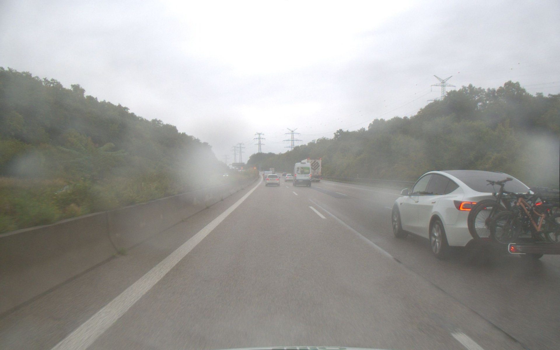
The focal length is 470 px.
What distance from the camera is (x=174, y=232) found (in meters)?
12.1

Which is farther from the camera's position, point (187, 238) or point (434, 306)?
point (187, 238)

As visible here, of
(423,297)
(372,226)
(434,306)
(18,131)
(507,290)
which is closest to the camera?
(434,306)

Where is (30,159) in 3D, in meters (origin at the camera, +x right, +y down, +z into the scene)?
(-31.54, -1.51, 58.41)

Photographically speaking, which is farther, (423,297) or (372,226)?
(372,226)

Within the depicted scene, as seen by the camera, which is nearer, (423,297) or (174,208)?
(423,297)

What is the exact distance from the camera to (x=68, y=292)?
6.13 metres

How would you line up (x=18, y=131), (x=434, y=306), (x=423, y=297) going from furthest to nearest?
(x=18, y=131) > (x=423, y=297) > (x=434, y=306)

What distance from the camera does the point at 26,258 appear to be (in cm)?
577

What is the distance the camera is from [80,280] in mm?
6650

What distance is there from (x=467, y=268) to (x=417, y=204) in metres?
3.23

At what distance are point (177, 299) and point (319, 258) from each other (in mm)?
3496

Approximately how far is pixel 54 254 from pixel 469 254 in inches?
228

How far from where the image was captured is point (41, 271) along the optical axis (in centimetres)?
589

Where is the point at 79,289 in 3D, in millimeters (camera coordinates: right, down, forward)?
(-2727, 1485, 6257)

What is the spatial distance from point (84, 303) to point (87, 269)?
1.73 metres

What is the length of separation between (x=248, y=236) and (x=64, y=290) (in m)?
5.62

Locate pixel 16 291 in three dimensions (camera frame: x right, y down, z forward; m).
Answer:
(-3.02, 1.28, 5.31)

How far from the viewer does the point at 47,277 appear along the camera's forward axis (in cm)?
604

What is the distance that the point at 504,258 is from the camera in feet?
22.0

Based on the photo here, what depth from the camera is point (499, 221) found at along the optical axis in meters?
6.76

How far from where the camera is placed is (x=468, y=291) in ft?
20.7

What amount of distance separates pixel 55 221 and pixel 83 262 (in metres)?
0.89
